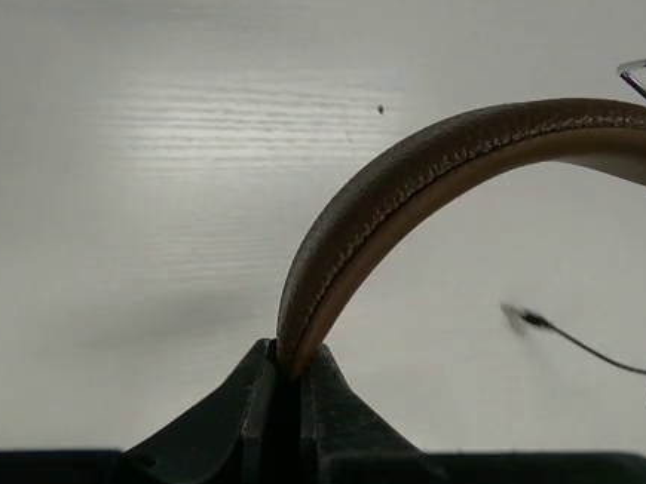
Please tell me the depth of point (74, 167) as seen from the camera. 28.2 cm or so.
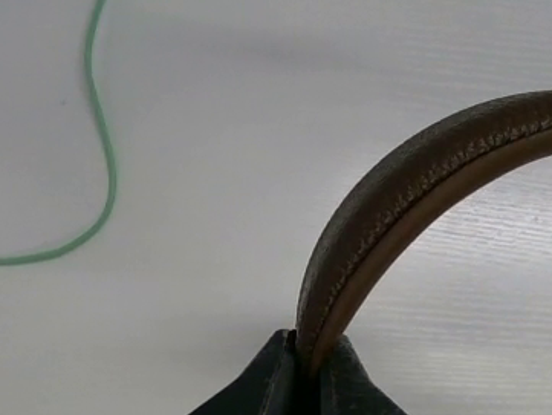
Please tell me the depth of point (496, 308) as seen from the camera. 33.1 cm or so.
